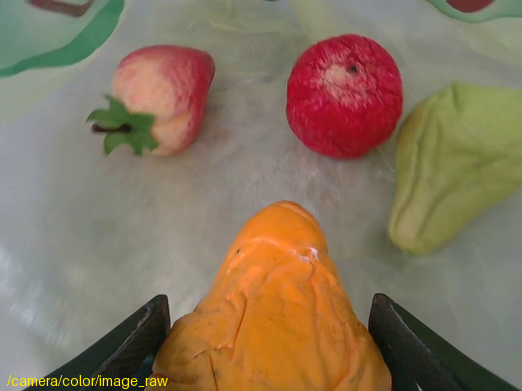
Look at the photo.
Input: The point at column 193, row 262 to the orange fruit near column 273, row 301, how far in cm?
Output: 10.7
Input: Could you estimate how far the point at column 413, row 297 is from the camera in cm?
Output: 16.8
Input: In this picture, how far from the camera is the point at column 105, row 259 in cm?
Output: 17.9
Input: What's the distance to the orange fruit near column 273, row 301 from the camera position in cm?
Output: 7.9
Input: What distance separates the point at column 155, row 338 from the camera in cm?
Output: 8.1
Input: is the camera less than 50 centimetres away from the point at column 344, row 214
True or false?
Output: true
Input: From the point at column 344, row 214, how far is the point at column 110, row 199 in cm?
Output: 14.1
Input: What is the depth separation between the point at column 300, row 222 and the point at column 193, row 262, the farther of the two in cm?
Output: 7.8
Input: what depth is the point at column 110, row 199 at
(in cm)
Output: 19.4
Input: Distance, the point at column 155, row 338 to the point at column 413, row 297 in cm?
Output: 13.9
